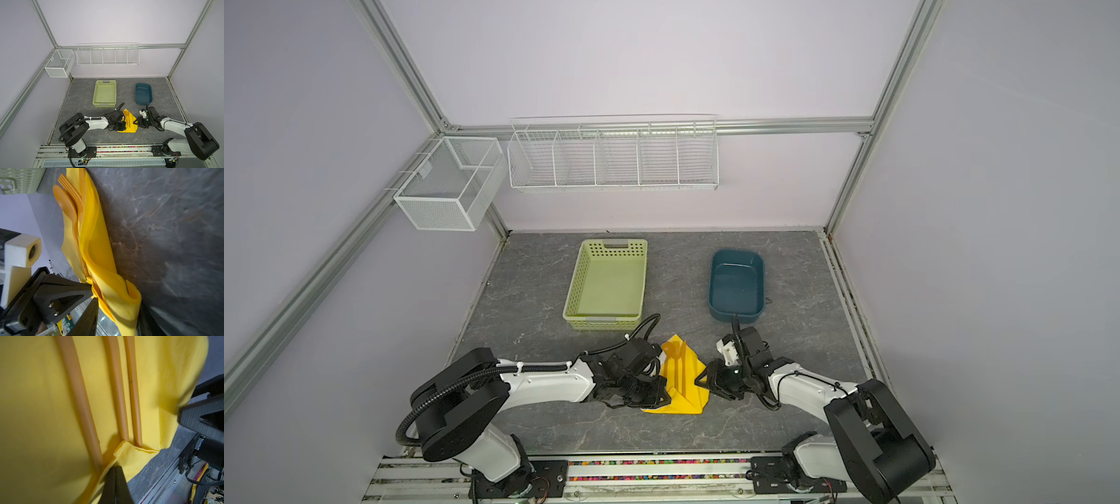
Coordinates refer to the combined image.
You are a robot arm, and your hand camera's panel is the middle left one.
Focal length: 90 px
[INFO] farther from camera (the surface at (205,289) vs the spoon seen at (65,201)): spoon seen at (65,201)
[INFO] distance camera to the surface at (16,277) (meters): 0.128
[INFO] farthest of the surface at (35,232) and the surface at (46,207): surface at (35,232)
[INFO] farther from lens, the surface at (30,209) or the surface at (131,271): surface at (30,209)
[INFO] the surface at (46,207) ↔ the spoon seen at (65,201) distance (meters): 0.205
